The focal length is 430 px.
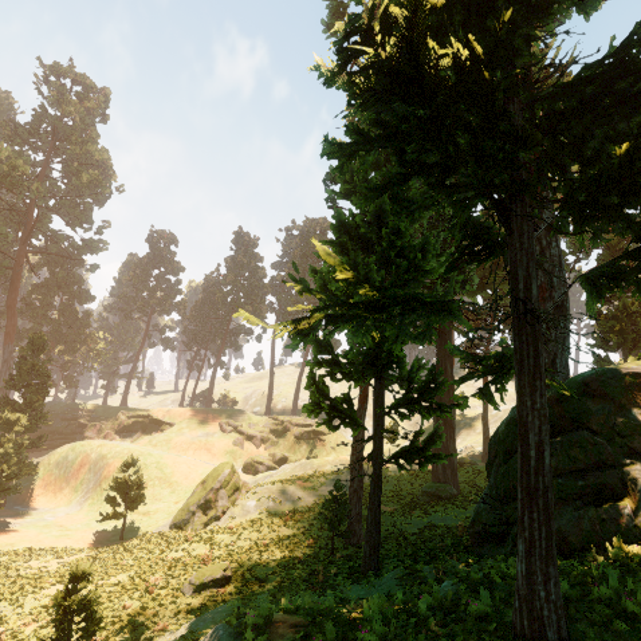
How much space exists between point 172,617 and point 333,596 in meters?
7.21

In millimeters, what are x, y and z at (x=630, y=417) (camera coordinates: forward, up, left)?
(12120, -2979, -9470)

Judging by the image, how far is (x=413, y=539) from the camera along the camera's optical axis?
22034 millimetres

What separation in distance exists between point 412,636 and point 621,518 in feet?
24.9

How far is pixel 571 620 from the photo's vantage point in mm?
6591

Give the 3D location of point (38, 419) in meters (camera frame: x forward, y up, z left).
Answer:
(44.77, -9.86, 27.46)

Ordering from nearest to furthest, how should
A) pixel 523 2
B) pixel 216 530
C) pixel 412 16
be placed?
pixel 412 16 → pixel 523 2 → pixel 216 530

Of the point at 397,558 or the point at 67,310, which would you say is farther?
the point at 67,310

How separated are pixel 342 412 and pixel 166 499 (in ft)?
102

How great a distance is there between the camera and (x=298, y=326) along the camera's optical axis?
895cm

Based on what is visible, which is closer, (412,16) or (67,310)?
(412,16)

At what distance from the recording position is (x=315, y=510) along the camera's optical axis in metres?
30.5

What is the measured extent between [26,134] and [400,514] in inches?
2640

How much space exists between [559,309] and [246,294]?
58011 millimetres

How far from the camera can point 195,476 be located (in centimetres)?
4575

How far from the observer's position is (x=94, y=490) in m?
44.5

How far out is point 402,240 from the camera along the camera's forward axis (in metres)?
18.9

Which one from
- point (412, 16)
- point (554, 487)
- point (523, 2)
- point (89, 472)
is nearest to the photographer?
point (412, 16)

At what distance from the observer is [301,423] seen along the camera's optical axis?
6174 centimetres

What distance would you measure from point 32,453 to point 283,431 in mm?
34900

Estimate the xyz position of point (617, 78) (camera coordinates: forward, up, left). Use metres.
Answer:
(7.67, 4.50, -5.57)

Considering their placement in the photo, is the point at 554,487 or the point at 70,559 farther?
the point at 70,559

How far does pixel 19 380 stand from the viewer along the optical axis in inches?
1719
